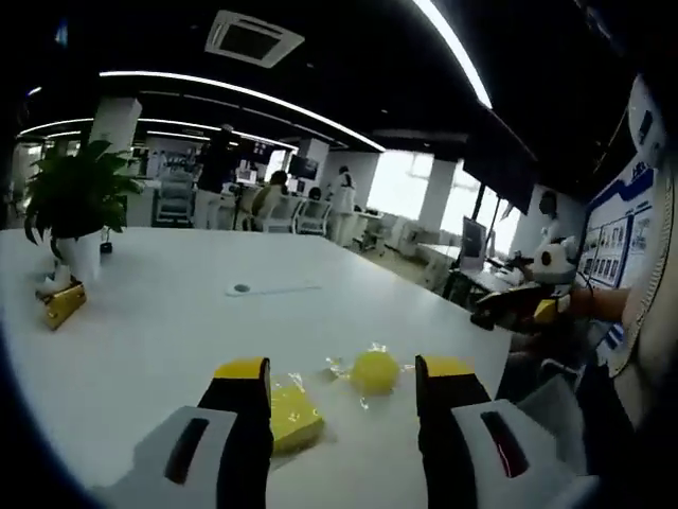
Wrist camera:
Depth to the white table at <159, 329>, please.
0.290m
How far away does the square yellow block at <291, 416> sit from the point where this was shot?
0.206m
How much distance lies between the white table at <159, 329> and the spot at pixel <349, 260>, point to point?
0.845m
In terms of distance to the camera, which is greater: the round yellow block at <374, 371> or the spot at pixel <452, 199>?
the spot at pixel <452, 199>
